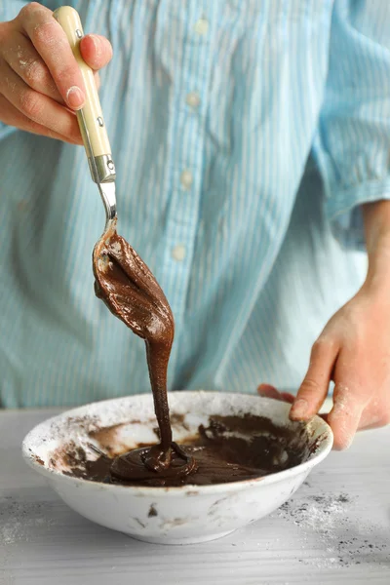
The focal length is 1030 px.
### Tell me the distance between the bowl rim at <188, 487> and the white ceramic bowl at <169, 502>.
19 mm.

### Does the camera see the bowl rim at a greater distance than the surface at <154, 360>? (Y/N)
N.

### In terms of depth, which comes first from the camera: the surface at <375, 299> or the white ceramic bowl?
The white ceramic bowl.

### Camera distance of the surface at <232, 19>?
1036 mm.

### Can you tell how far the surface at <278, 40> is from the camera?
1043 mm.

### Between the surface at <375, 299> and the surface at <232, 19>, what's the distance?
321 mm.

### What's the as-the-crow-flies distance from the surface at <278, 40> to the surface at <154, 360>?
394 mm.

